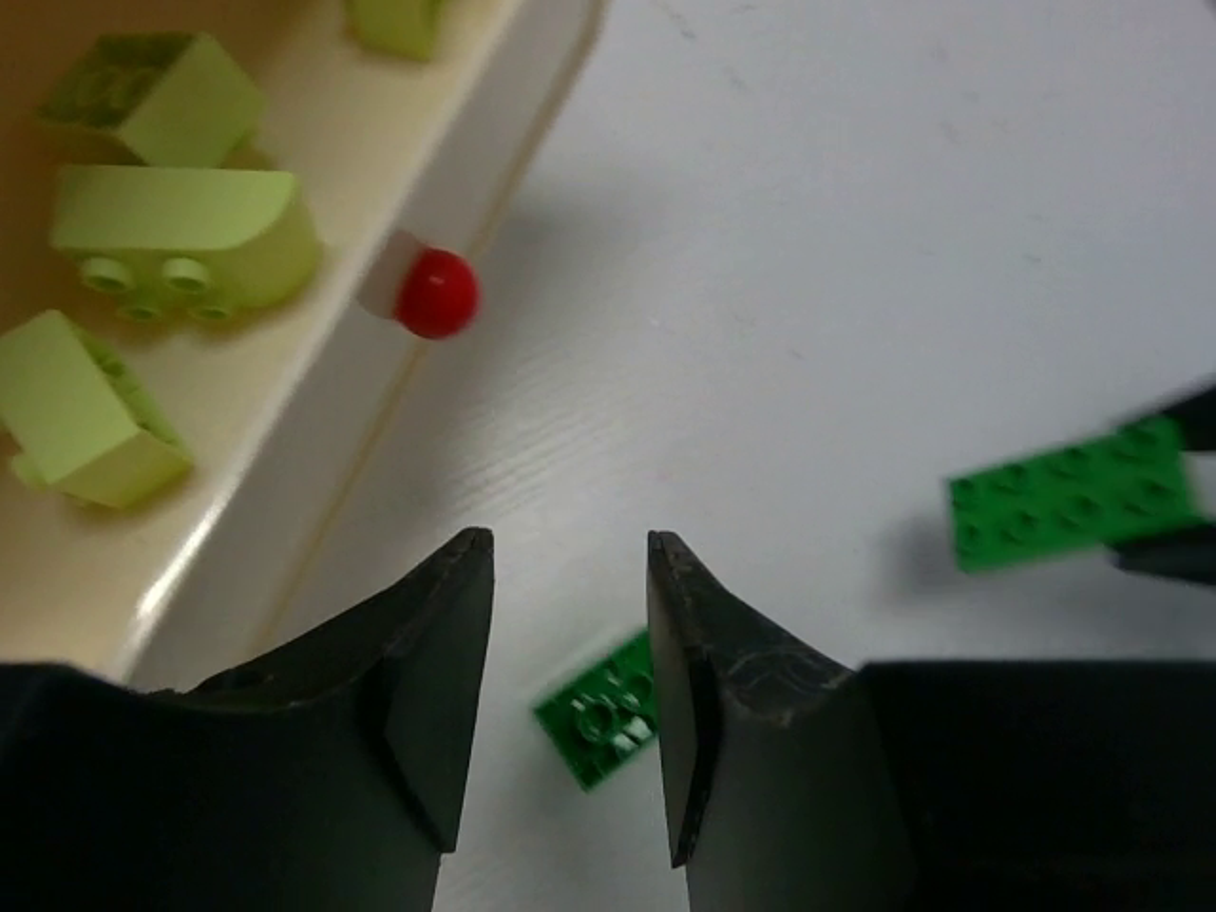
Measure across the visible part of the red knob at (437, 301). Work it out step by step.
Physical span ≈ 1.8 cm
Edge pixels: (418, 333), (463, 258)
Span in pixels = √((463 - 418)² + (333 - 258)²) = 87 px
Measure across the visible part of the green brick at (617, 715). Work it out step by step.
Physical span ≈ 3.0 cm
Edge pixels: (587, 671), (641, 750)
Span in pixels = √((641 - 587)² + (750 - 671)²) = 96 px
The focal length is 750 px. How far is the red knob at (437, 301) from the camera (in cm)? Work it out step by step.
Depth = focal length × physical span / span in pixels = 750 × 1.8 / 87 = 15.5 cm
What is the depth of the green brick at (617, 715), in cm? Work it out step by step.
Depth = focal length × physical span / span in pixels = 750 × 3.0 / 96 = 23.4 cm
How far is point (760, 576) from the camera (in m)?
0.281
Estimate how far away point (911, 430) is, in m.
0.305
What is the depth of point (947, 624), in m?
0.289
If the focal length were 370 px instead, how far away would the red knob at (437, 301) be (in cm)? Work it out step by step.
Depth = focal length × physical span / span in pixels = 370 × 1.8 / 87 = 7.7 cm
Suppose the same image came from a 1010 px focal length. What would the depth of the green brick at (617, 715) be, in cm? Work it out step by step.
Depth = focal length × physical span / span in pixels = 1010 × 3.0 / 96 = 31.6 cm
